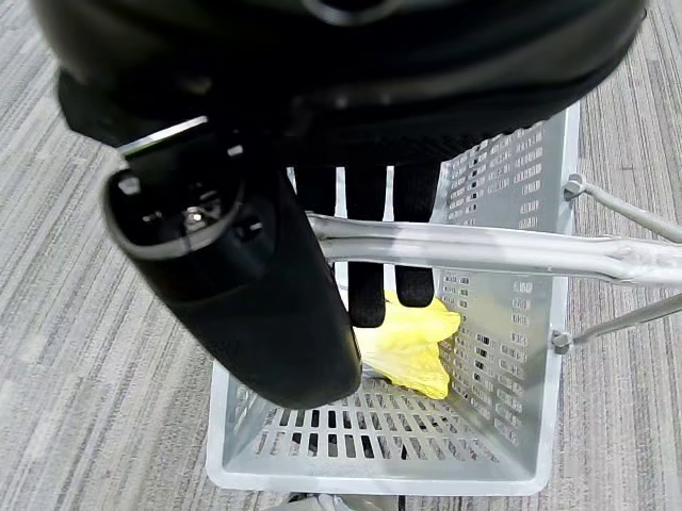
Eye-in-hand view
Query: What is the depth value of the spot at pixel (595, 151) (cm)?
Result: 78.2
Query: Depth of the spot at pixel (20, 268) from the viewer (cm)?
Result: 74.3
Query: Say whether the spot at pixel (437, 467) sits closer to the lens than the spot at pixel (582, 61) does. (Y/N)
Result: N
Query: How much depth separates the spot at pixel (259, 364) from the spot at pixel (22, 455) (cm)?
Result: 50.3
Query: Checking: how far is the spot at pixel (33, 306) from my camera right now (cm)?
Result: 70.0
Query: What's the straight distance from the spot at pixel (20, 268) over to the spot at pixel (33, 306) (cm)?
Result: 11.6
